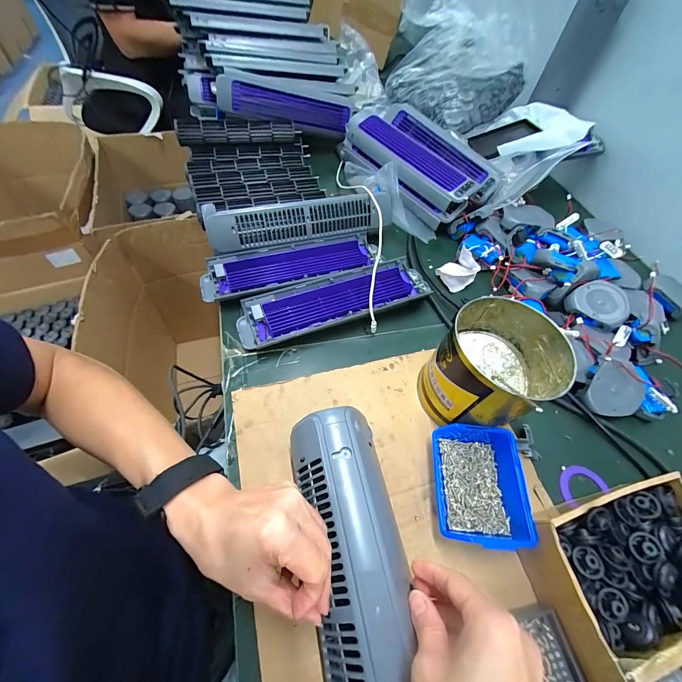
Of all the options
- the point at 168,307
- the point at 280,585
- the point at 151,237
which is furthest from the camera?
the point at 168,307

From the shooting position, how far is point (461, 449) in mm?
355

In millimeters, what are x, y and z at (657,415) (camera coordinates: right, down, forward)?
(414, 98, 405)

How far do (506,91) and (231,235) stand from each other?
0.687m

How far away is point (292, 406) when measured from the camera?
375mm

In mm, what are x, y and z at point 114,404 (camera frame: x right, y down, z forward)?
(-201, 56, 274)

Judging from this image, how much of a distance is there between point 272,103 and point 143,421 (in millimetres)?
599

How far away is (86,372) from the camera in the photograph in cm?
28.0

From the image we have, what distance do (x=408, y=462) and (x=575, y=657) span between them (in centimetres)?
20.0

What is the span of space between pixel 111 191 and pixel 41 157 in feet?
0.558

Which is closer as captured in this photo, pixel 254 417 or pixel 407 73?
pixel 254 417

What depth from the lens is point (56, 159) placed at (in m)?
0.894

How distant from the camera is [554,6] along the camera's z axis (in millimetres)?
602

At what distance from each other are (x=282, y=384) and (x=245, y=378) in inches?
1.88

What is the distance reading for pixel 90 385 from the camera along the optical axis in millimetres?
272

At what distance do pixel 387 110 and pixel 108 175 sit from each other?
92.8cm

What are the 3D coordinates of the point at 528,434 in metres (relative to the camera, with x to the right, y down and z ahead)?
(0.231, 0.115, 0.381)

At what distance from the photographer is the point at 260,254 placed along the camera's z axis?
18.87 inches

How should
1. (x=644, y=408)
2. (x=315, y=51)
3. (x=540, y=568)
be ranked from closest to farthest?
1. (x=540, y=568)
2. (x=644, y=408)
3. (x=315, y=51)

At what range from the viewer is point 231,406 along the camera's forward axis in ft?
1.207

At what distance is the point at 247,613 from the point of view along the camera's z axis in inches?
10.72

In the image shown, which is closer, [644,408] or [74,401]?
[74,401]

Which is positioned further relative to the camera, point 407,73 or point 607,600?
point 407,73
